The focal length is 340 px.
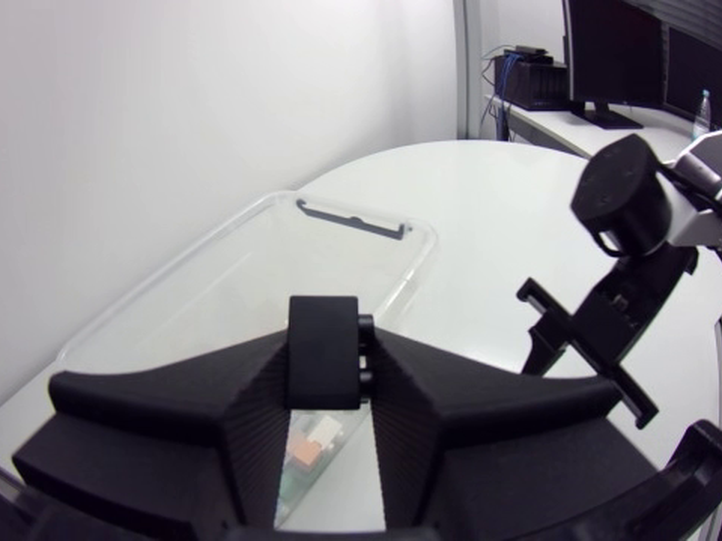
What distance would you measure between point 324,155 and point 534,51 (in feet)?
3.243

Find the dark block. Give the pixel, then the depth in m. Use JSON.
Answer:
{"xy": [321, 338], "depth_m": 0.093}

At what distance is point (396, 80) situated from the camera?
916 mm

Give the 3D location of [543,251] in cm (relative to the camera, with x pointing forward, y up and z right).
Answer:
(49.9, 2.5, 29.8)

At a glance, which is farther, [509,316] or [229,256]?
[509,316]

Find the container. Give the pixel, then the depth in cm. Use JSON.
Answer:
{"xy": [239, 247], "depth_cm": 31.5}

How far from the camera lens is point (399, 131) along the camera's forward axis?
102.2 cm

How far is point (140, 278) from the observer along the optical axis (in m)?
0.506

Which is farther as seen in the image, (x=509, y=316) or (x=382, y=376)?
(x=509, y=316)

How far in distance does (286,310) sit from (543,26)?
7.022 feet

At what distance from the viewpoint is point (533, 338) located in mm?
242

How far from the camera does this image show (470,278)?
0.472 m

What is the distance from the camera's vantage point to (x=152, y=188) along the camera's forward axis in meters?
0.473

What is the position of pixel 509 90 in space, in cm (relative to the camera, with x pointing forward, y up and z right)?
(114.3, 70.4, 61.5)

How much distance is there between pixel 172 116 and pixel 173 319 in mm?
376

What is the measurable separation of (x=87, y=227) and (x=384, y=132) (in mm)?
822

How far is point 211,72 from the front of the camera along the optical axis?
0.473 m

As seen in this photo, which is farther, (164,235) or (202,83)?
(164,235)

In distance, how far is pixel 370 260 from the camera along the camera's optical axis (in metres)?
0.325
